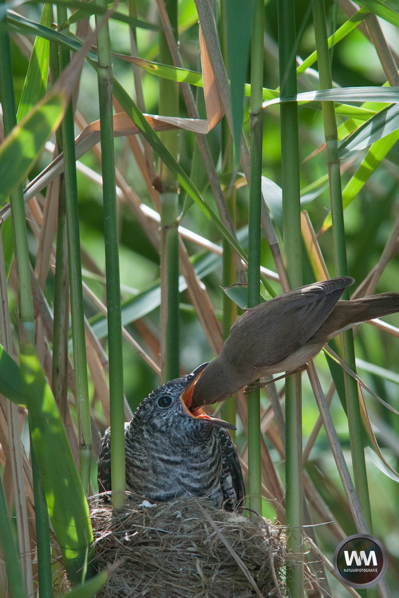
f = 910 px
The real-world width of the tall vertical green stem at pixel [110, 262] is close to 0.006 metres.
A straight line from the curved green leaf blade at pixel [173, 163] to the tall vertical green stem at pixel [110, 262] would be 0.069 metres long.
